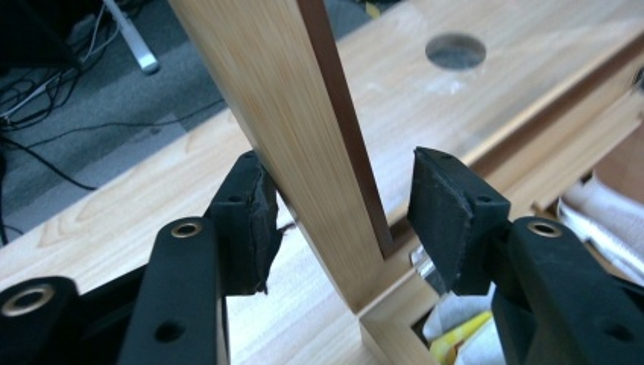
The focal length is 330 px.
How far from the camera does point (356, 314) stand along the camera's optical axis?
118mm

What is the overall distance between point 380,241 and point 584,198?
12.2 cm

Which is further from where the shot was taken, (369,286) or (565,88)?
(565,88)

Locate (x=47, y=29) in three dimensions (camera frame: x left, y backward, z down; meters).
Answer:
(0.937, -1.122, -0.524)

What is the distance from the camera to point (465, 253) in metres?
0.078

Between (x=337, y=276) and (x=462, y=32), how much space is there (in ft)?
0.917

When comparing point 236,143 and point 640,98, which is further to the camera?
point 236,143

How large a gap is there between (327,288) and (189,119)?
116.8 cm

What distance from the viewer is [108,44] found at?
1523 mm

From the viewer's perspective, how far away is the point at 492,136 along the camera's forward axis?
12.7 centimetres

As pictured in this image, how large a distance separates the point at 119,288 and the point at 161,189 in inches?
7.76

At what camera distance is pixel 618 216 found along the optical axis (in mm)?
150

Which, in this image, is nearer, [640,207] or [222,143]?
[640,207]

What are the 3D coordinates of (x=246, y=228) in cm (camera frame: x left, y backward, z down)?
(1.7, -7.7, 1.1)

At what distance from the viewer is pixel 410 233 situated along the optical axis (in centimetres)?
10.7

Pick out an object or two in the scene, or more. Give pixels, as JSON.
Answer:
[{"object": "upright lid", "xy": [293, 114]}]

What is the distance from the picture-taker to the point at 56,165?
1.175m

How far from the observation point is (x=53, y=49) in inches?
46.97
